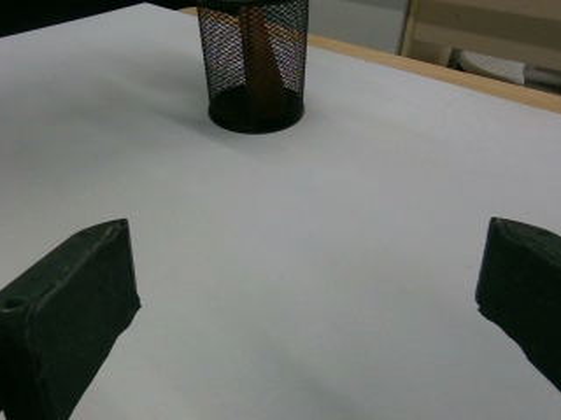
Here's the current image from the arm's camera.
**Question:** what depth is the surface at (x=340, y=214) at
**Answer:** about 234 mm

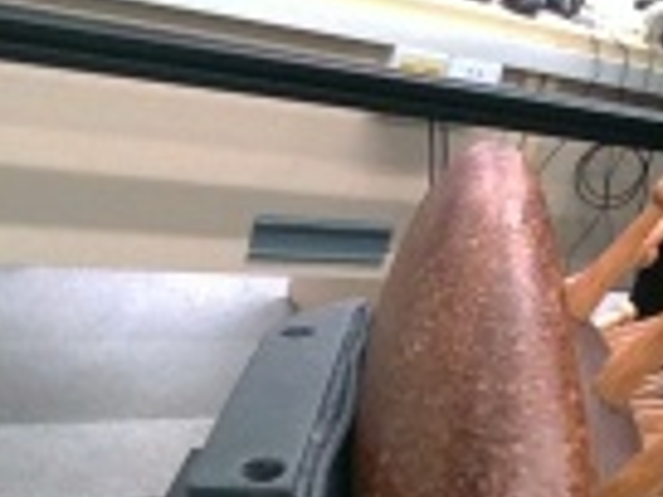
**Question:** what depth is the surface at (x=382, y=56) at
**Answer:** about 1363 mm

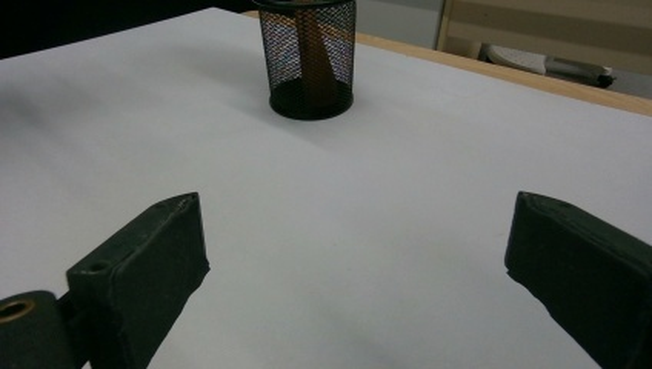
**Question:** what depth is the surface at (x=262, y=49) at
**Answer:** about 446 mm

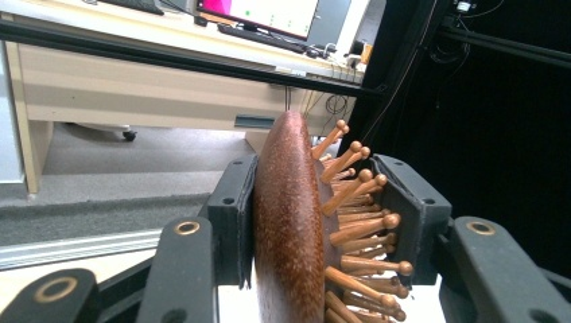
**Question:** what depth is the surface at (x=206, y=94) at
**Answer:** about 1284 mm

